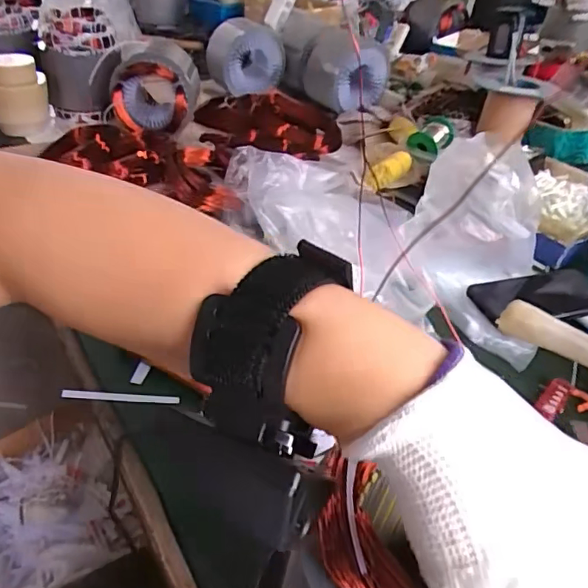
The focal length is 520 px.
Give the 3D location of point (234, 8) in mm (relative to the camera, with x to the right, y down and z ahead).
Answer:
(-217, -994, 1879)

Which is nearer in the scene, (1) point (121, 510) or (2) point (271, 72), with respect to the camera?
(1) point (121, 510)

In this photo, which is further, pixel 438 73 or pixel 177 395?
pixel 438 73

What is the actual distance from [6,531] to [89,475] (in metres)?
0.186

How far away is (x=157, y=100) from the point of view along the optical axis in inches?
43.43

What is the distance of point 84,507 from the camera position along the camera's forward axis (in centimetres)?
100.3

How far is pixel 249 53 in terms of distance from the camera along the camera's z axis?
1337mm

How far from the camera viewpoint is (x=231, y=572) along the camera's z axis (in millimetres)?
375

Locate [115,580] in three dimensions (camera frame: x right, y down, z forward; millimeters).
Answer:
(-346, 554, 935)

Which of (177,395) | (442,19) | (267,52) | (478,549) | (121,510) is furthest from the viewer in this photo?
(442,19)

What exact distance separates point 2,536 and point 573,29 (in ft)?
7.041

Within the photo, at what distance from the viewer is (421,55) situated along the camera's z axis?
1452 mm

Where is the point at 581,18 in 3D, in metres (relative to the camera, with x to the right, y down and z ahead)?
(0.894, -0.863, 1.842)

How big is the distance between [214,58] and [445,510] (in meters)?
1.473

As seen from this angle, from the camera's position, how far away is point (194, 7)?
77.34 inches

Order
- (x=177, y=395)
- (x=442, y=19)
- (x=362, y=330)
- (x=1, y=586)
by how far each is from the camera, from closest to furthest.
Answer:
1. (x=362, y=330)
2. (x=177, y=395)
3. (x=1, y=586)
4. (x=442, y=19)

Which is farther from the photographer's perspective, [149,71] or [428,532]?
[149,71]

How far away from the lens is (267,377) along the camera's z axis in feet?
0.544

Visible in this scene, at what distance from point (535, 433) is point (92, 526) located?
1.036m

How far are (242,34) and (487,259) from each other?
2.912 feet

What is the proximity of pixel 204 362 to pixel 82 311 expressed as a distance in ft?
0.201

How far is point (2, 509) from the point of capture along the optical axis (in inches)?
37.19

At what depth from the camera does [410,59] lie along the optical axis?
145.5 centimetres
